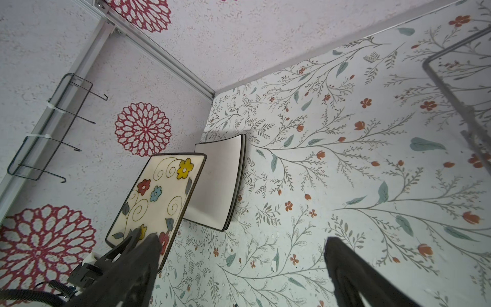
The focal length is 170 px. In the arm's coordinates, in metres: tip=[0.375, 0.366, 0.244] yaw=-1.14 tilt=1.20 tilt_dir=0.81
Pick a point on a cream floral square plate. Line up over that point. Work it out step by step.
Cream floral square plate: at (152, 210)
Going straight down, the gripper lands at: (355, 259)
Offset right in the picture ≈ -0.329 m
Offset up in the picture ≈ 0.092 m
Picture right, in the arm's axes = (cos(yaw), sin(yaw)) = (cos(-1.14), sin(-1.14)) = (0.418, -0.909)
Picture up, in the arm's axes = (-sin(yaw), cos(yaw)) = (0.909, 0.418)
Move = offset right × picture right + offset up × picture up = -0.329 × (0.418, -0.909) + 0.092 × (0.909, 0.418) = (-0.054, 0.338) m
New position = tip + move = (0.375, 0.366) + (-0.054, 0.338) = (0.321, 0.704) m
Length of the move = √((-0.054)² + 0.338²) = 0.342 m
Already lined up (within 0.02 m)? 0.342 ≥ 0.02, so no
